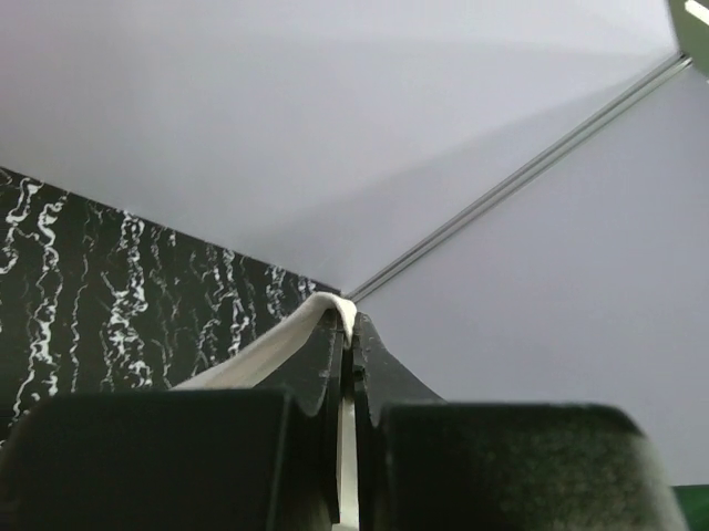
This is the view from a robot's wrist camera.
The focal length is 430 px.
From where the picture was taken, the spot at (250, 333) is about 87.8 cm away.
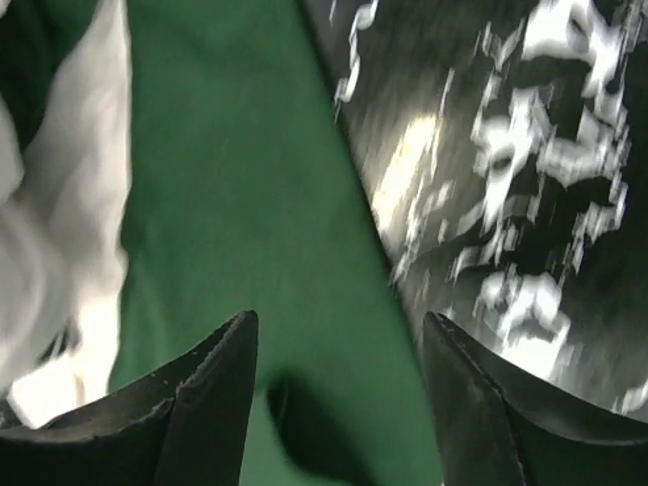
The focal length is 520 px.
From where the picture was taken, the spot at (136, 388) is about 9.1 cm away.
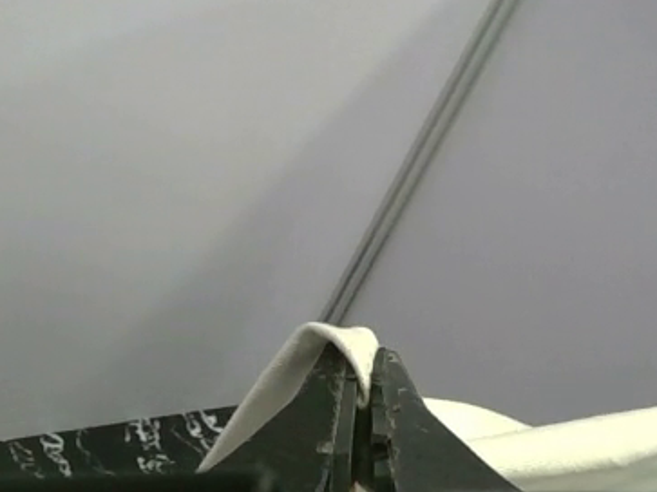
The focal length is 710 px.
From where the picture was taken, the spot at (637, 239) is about 90.3 cm away.
